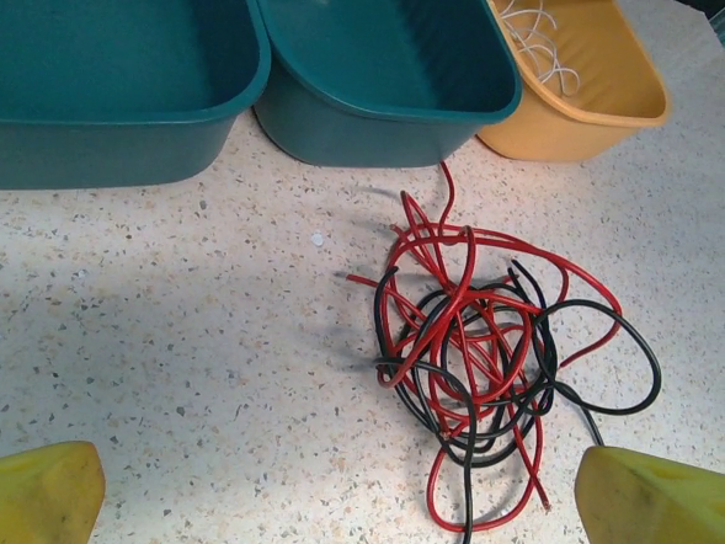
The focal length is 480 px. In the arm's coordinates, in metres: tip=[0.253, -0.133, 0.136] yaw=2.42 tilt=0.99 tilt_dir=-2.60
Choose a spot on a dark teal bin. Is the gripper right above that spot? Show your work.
Dark teal bin: pixel (382, 83)
Going straight down, the gripper lands at: (214, 498)
Offset right in the picture ≈ 0.085 m
Offset up in the picture ≈ 0.271 m
Picture right, in the arm's axes = (cos(yaw), sin(yaw)) = (cos(2.42), sin(2.42)) = (-0.751, 0.661)
Picture up, in the arm's axes = (-sin(yaw), cos(yaw)) = (-0.661, -0.751)
Move = offset right × picture right + offset up × picture up = 0.085 × (-0.751, 0.661) + 0.271 × (-0.661, -0.751) = (-0.243, -0.147) m
Target = tip + move = (0.253, -0.133) + (-0.243, -0.147) = (0.010, -0.280) m
Length of the move = √((-0.243)² + (-0.147)²) = 0.284 m
Lined up (within 0.02 m)? 0.284 ≥ 0.02, so no
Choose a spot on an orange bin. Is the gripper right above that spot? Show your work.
Orange bin: pixel (619, 97)
Going straight down, the gripper lands at: (214, 498)
Offset right in the picture ≈ 0.288 m
Offset up in the picture ≈ 0.309 m
Picture right, in the arm's axes = (cos(yaw), sin(yaw)) = (cos(2.42), sin(2.42)) = (-0.751, 0.661)
Picture up, in the arm's axes = (-sin(yaw), cos(yaw)) = (-0.661, -0.751)
Move = offset right × picture right + offset up × picture up = 0.288 × (-0.751, 0.661) + 0.309 × (-0.661, -0.751) = (-0.421, -0.042) m
Target = tip + move = (0.253, -0.133) + (-0.421, -0.042) = (-0.168, -0.175) m
Length of the move = √((-0.421)² + (-0.042)²) = 0.423 m
Lined up (within 0.02 m)? 0.423 ≥ 0.02, so no
